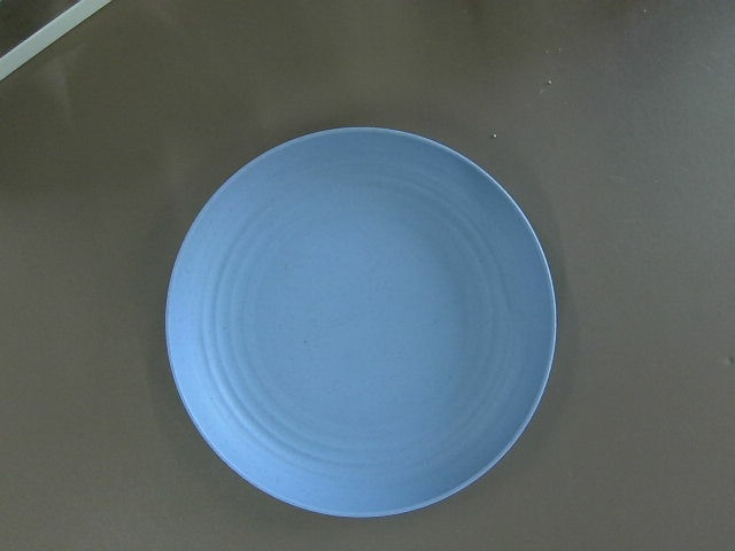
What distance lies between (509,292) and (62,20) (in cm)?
32.2

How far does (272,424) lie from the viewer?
32.9cm

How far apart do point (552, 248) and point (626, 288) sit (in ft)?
0.173

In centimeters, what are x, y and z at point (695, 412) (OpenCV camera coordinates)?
(20.7, 8.5, 33.6)

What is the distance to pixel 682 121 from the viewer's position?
1.106 ft

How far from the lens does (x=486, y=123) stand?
1.105 ft

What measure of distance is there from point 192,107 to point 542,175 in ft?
0.735

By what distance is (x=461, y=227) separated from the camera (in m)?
0.330

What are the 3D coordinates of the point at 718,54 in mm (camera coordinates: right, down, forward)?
(223, -143, 338)

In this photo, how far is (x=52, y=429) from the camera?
332mm

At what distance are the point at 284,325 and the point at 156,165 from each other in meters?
0.128

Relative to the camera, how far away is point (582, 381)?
337mm

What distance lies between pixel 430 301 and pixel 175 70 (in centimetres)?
21.5

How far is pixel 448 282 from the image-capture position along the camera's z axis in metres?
0.333

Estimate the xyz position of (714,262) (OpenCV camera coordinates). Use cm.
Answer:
(21.9, -1.0, 33.7)

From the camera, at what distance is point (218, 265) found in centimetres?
32.1

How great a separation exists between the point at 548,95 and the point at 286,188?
6.87 inches

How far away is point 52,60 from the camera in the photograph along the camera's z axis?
333 millimetres
